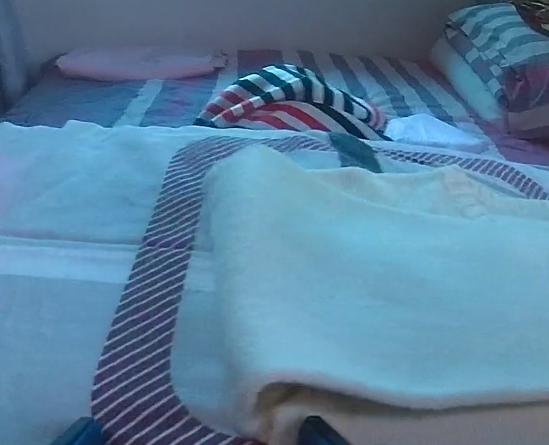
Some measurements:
Prompt: Judging from the image, how far is point (331, 9) from the spot at (454, 284)? No need to be exact. Tell me briefly.
Response: Just about 6 feet.

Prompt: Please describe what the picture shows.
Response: The picture shows a bed covered with patterned bedding, on which lie a folded cream fabric, a bunched piece of cloth and some other folded textiles.

Prompt: What is the depth separation between point (7, 248) and point (331, 9), the farther of the two? No need to be exact. Tell me briefly.
Response: Close to 5 feet.

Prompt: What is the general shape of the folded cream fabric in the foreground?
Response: Roughly rectangular

Prompt: How far away does point (449, 129) sit from the point where this was shot? No need to be exact. Tell me briefly.
Response: Approximately 3 feet.

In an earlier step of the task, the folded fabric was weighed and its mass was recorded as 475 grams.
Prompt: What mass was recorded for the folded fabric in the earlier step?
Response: The recorded mass was 475 grams.

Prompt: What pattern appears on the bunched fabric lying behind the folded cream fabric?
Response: Multicoloured stripes

Prompt: Based on this photo, what's the distance between point (39, 59) and point (210, 89)? No need to be exact. Tell me briefly.
Response: About 3 feet apart.

